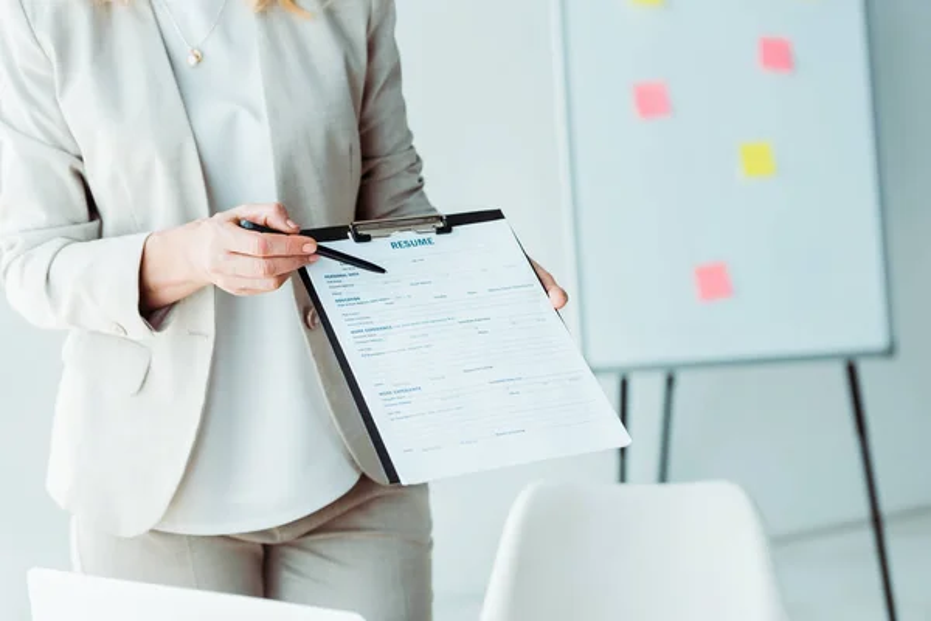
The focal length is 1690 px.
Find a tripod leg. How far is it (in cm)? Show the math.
Pixel: (666, 426)
Endpoints: (663, 482), (669, 371)
Span in the image = √((669 − 663)² + (482 − 371)²) = 111 px
Actual span ≈ 23.2 cm
Depth = focal length × actual span ÷ span in the image = 1690 × 23.2 ÷ 111 = 353.2 cm
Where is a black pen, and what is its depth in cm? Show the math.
Pixel: (321, 250)
Endpoints: (239, 221), (387, 272)
Span in the image = √((387 − 239)² + (272 − 221)²) = 157 px
Actual span ≈ 15.8 cm
Depth = focal length × actual span ÷ span in the image = 1690 × 15.8 ÷ 157 = 170.1 cm
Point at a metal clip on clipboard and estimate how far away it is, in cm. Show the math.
Pixel: (398, 227)
Endpoints: (349, 232), (449, 224)
Span in the image = √((449 − 349)² + (232 − 224)²) = 100 px
Actual span ≈ 10.5 cm
Depth = focal length × actual span ÷ span in the image = 1690 × 10.5 ÷ 100 = 177.4 cm
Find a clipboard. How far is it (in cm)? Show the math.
Pixel: (359, 241)
Endpoints: (377, 480), (399, 219)
Span in the image = √((399 − 377)² + (480 − 219)²) = 262 px
Actual span ≈ 27.5 cm
Depth = focal length × actual span ÷ span in the image = 1690 × 27.5 ÷ 262 = 177.4 cm
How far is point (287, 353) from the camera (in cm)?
189.7
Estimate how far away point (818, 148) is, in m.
3.26
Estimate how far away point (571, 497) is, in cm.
208.8
